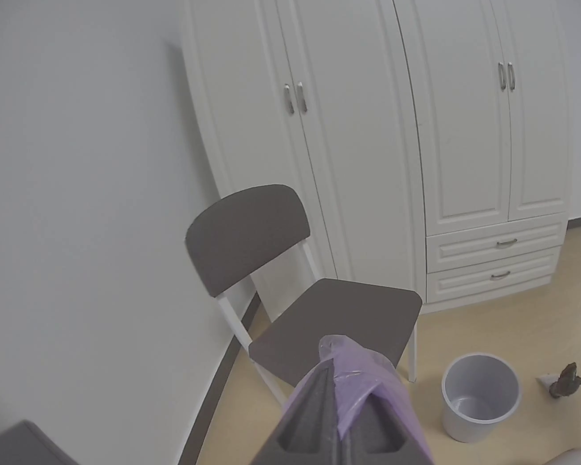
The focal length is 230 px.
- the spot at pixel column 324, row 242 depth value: 94 cm
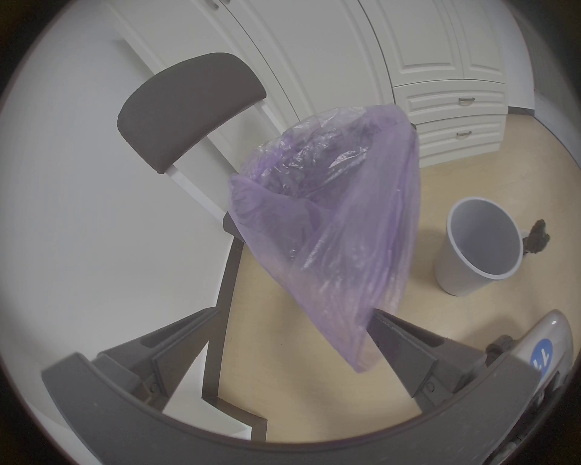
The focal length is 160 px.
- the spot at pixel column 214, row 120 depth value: 30 cm
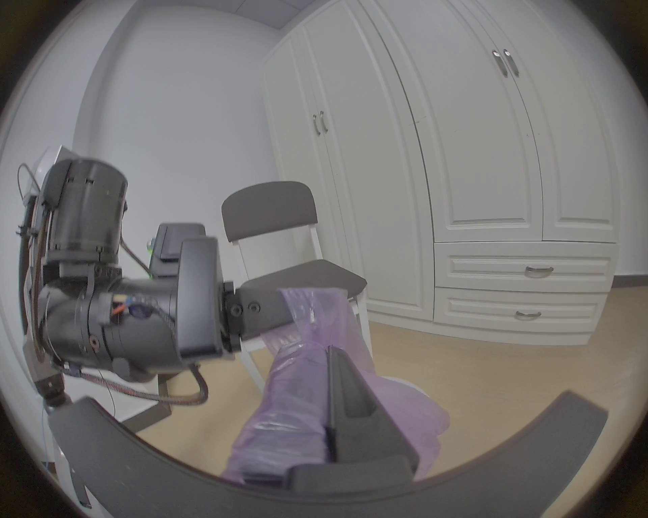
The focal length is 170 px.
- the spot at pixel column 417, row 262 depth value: 66 cm
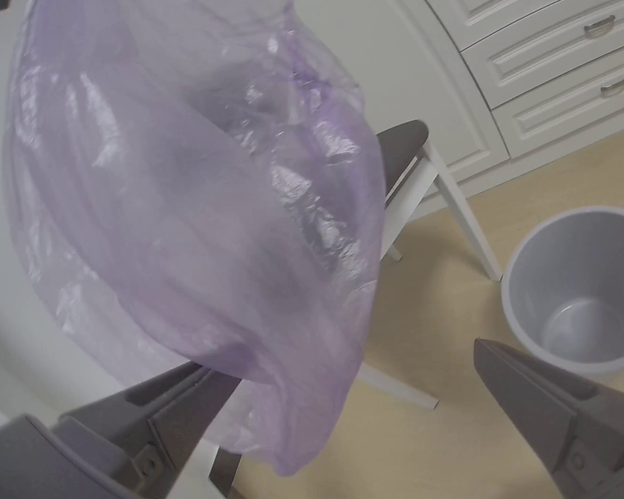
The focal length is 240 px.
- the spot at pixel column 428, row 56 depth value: 46 cm
